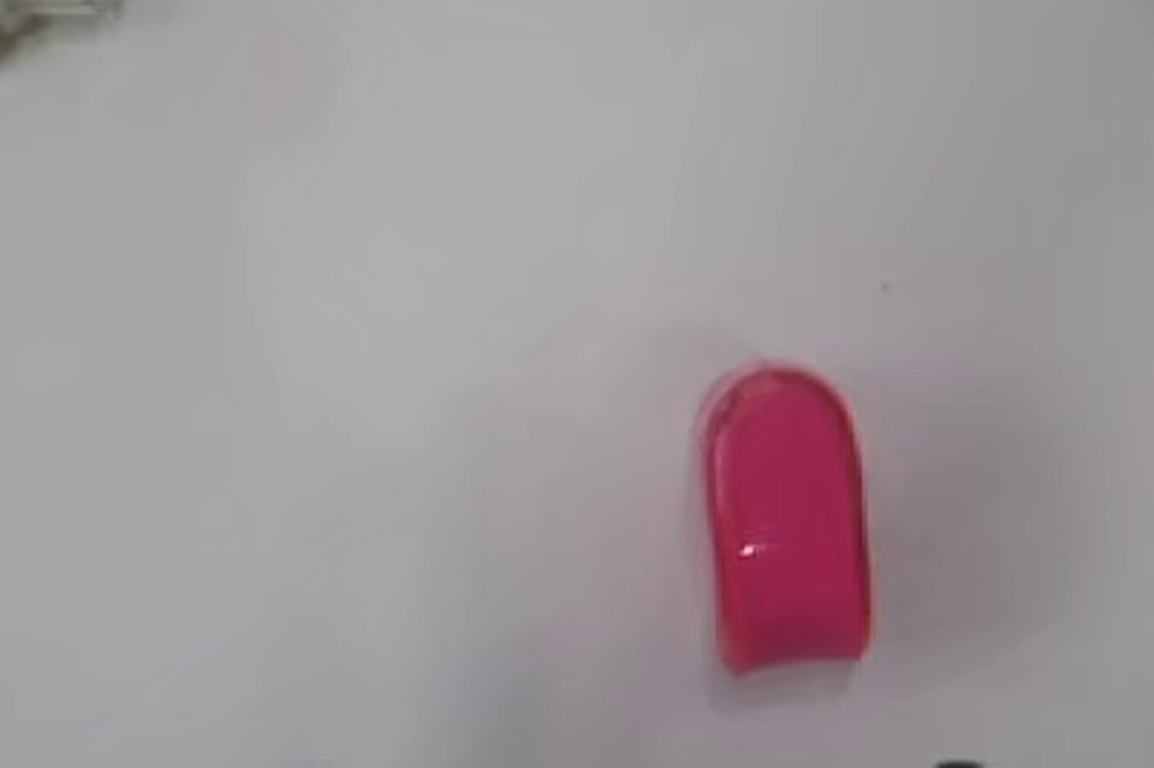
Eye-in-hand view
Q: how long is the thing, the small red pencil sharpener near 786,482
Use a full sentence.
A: From one end to the other, the small red pencil sharpener near 786,482 is roughly 3.7 centimetres.
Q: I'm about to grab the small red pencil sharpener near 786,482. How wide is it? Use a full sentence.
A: The width of the small red pencil sharpener near 786,482 is 1.9 centimetres.
